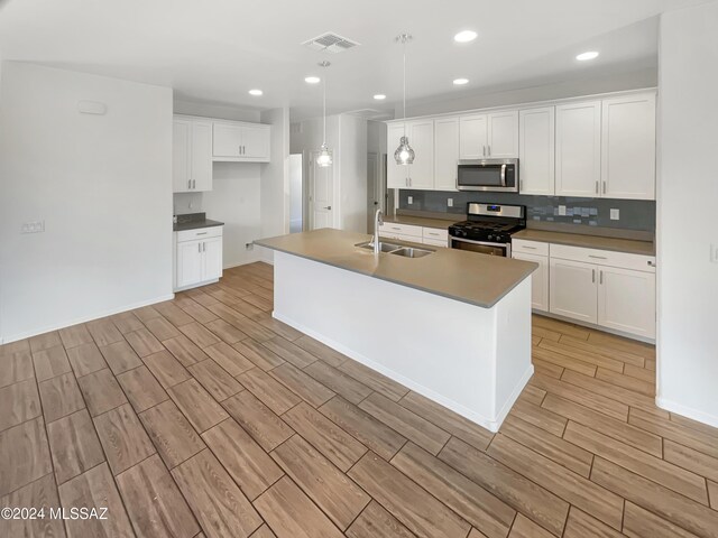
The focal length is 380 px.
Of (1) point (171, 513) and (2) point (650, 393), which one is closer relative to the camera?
(1) point (171, 513)

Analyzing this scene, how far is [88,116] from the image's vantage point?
4.00m

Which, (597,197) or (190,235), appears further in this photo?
(190,235)

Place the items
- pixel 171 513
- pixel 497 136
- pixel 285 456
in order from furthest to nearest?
1. pixel 497 136
2. pixel 285 456
3. pixel 171 513

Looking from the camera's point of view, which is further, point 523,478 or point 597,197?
point 597,197

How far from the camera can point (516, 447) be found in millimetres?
2309

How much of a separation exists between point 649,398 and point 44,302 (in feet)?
18.3

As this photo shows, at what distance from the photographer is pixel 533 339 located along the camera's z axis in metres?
3.82

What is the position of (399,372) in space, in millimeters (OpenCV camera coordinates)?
(328, 832, 3039)

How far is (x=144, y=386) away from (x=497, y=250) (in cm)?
380

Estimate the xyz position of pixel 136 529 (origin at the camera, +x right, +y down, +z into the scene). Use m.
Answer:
(-1.04, 1.21, 1.76)

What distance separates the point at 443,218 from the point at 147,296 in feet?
13.7

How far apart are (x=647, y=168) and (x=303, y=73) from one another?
3.53 metres

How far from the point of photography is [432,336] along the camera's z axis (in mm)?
2762

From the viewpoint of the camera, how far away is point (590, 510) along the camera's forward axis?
1856 mm

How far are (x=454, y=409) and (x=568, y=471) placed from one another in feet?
2.48

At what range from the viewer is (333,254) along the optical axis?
3408 mm

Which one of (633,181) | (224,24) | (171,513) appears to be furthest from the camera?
(633,181)

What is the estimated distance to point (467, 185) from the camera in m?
4.97

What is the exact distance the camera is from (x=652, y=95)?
353cm

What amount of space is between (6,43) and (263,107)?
321 cm

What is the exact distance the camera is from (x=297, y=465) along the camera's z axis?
2.17 metres

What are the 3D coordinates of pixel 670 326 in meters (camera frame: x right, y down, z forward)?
(2.12, 0.39, 2.57)
